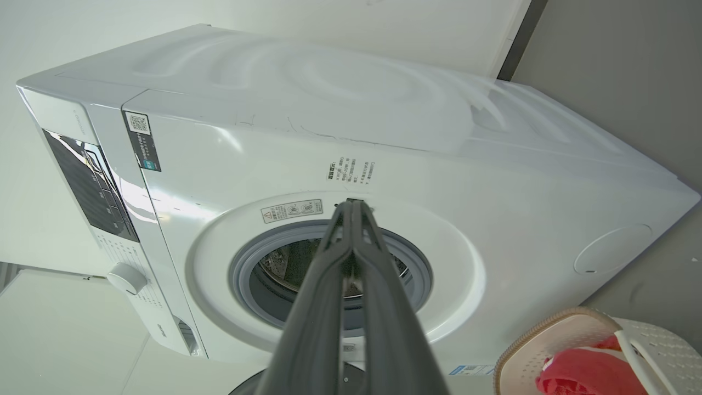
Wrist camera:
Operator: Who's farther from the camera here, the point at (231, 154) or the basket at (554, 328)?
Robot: basket at (554, 328)
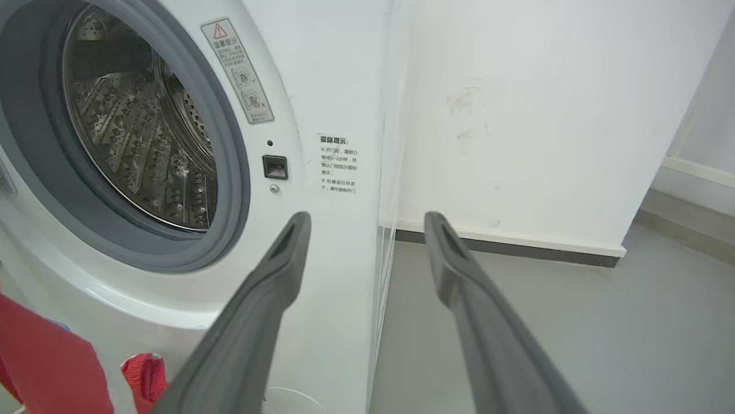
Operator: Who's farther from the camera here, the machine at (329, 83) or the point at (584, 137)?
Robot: point at (584, 137)
